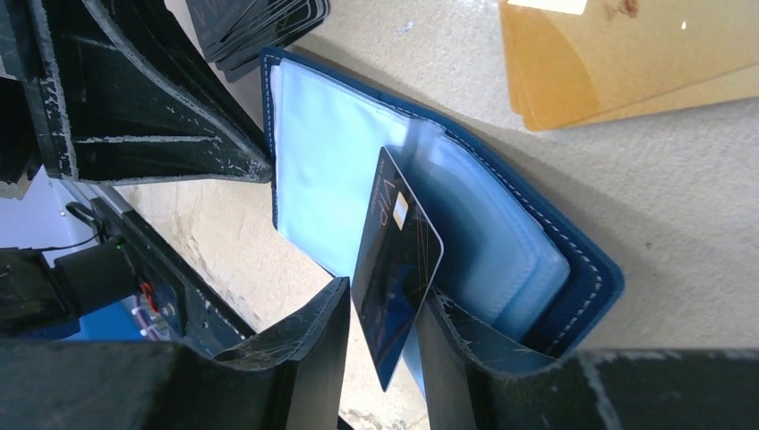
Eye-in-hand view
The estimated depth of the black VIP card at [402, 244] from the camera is five inches.
